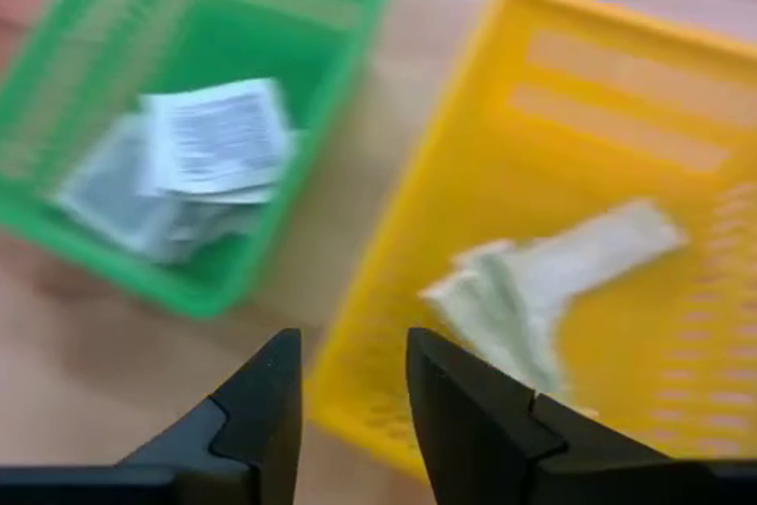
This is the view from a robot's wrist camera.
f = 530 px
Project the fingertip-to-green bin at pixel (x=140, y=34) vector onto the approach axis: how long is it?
15.1 centimetres
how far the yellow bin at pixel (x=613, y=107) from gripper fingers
14.5 centimetres
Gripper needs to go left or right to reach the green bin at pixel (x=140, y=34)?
left
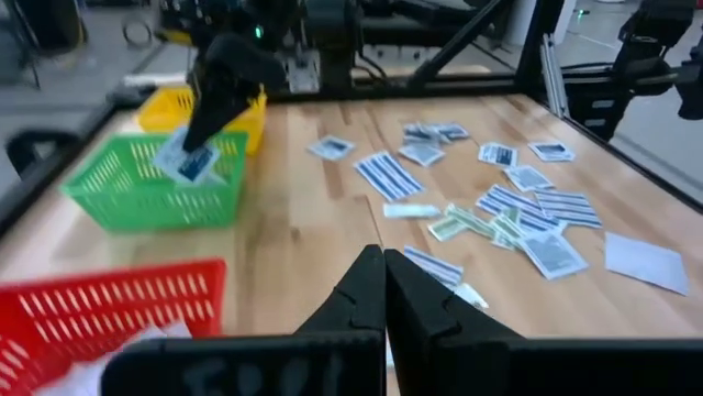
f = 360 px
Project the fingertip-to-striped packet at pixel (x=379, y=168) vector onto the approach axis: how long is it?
33.8 centimetres
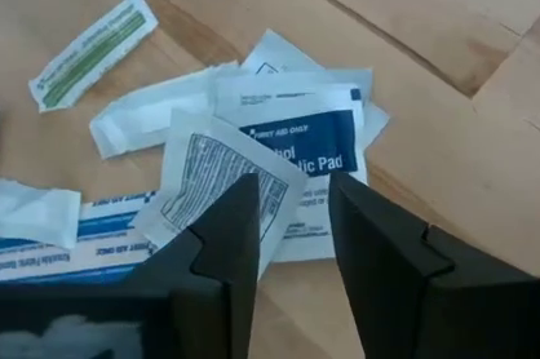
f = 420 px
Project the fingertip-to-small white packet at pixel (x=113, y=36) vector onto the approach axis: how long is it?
6.8 centimetres
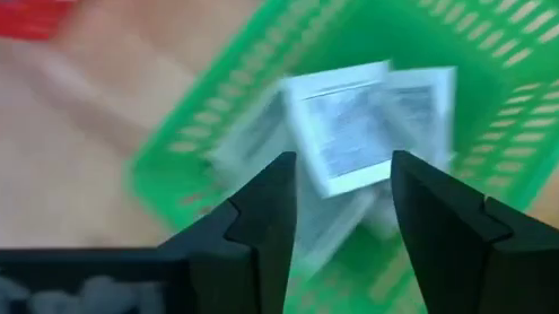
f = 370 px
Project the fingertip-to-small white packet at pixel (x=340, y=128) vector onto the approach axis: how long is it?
4.4 centimetres
